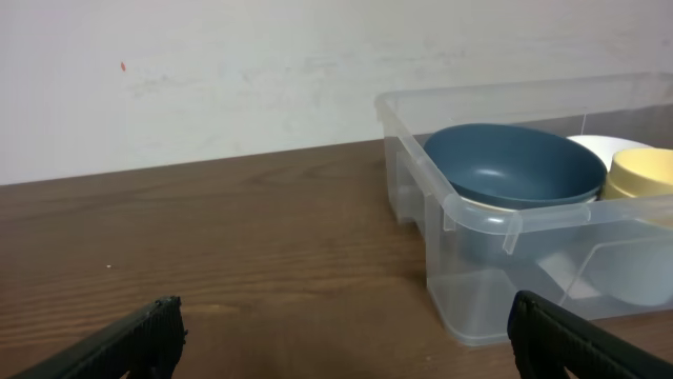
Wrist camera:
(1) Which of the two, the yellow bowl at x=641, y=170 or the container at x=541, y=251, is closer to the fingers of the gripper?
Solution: the container
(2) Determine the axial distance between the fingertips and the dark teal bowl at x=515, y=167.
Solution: 29.9 cm
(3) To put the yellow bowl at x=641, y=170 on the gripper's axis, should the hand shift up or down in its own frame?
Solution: down
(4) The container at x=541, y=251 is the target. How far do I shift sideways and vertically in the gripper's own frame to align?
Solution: 12.5 cm right, then 5.3 cm down
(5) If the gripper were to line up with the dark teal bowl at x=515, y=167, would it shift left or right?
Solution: right
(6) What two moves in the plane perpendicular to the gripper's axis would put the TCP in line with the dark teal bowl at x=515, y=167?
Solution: 20.8 cm right, then 8.0 cm down
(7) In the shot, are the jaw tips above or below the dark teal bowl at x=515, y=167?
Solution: below
